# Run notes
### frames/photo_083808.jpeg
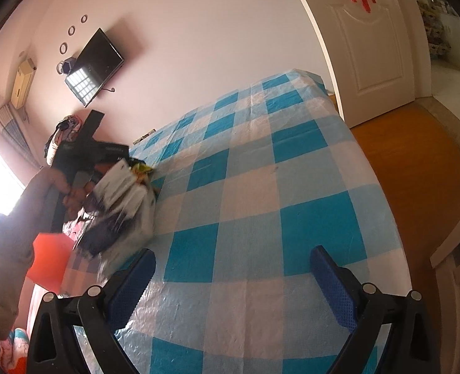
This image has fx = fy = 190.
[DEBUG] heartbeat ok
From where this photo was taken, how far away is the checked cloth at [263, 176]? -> 18.1 centimetres
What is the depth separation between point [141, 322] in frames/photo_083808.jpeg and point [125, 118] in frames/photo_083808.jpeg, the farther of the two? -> 143.1 centimetres
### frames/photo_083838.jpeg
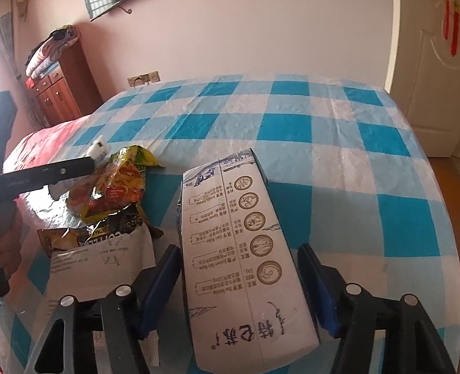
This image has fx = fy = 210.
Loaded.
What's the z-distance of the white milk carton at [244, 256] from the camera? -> 9.7 centimetres
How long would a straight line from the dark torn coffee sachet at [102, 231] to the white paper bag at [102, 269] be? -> 4.1 centimetres
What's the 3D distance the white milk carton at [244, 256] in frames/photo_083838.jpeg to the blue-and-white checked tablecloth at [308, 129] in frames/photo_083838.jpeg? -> 16.6 centimetres
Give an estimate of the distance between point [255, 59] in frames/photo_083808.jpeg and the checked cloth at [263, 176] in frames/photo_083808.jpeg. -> 127.3 centimetres
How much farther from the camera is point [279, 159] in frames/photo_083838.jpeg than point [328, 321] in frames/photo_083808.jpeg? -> 10.7 centimetres
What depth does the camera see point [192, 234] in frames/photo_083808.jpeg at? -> 17.9 centimetres
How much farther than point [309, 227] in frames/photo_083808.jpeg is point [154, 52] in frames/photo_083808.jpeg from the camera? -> 97.0 centimetres
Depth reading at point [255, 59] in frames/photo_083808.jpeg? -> 110.5 centimetres
